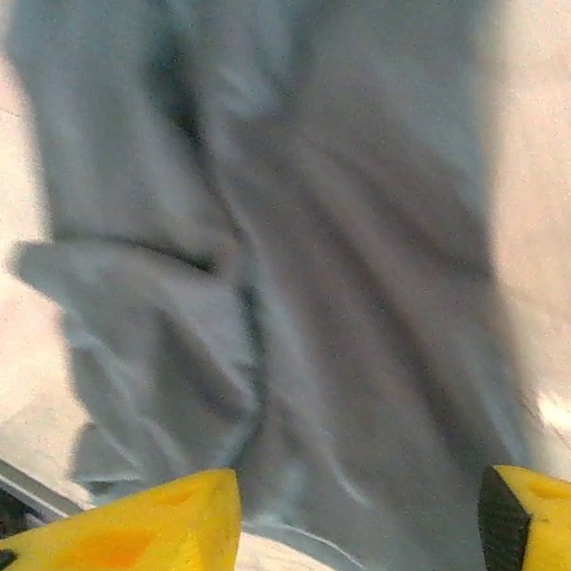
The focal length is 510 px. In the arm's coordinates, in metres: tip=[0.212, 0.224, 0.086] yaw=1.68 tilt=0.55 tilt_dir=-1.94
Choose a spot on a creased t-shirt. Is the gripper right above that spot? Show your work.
Creased t-shirt: at (333, 277)
Spot straight below the gripper: (466, 378)
Error right in the image ≈ -0.043 m
Error up in the image ≈ 0.028 m
Image right, in the arm's axes = (cos(yaw), sin(yaw)) = (cos(1.68), sin(1.68)) = (-0.109, 0.994)
Image up, in the arm's axes = (-sin(yaw), cos(yaw)) = (-0.994, -0.109)
Move = error right × image right + error up × image up = -0.043 × (-0.109, 0.994) + 0.028 × (-0.994, -0.109) = (-0.023, -0.046) m
Goal = tip + move = (0.212, 0.224) + (-0.023, -0.046) = (0.189, 0.178) m
Length of the move = √((-0.023)² + (-0.046)²) = 0.051 m
Lined up (within 0.02 m)? 0.051 ≥ 0.02, so no
